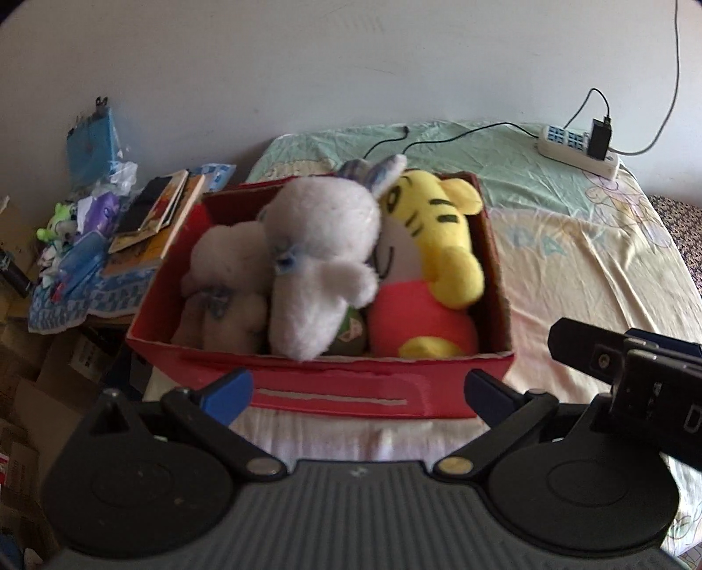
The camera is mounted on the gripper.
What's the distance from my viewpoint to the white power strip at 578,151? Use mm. 452 mm
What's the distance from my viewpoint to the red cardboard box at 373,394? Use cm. 23 cm
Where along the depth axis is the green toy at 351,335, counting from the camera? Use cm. 24 cm
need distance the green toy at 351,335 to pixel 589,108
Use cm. 72 cm
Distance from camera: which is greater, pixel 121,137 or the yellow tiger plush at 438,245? Pixel 121,137
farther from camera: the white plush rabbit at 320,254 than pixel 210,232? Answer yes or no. No
